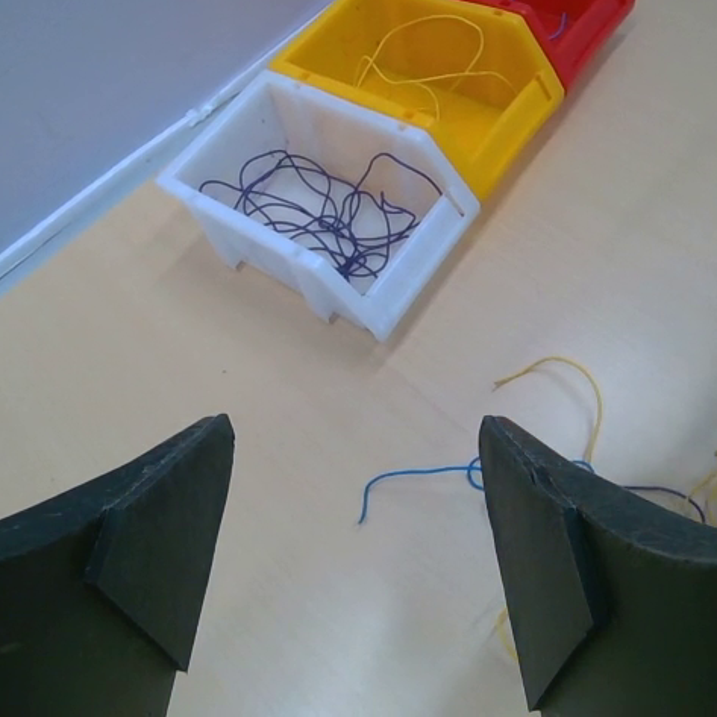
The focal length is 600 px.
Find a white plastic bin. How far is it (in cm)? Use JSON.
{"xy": [284, 114], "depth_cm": 43.6}
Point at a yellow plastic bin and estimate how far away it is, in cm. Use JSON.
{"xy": [458, 68], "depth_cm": 46.7}
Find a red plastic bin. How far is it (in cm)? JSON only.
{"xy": [560, 11], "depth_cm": 50.1}
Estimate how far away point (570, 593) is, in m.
0.080
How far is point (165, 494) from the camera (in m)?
0.103
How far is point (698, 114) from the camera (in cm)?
45.1
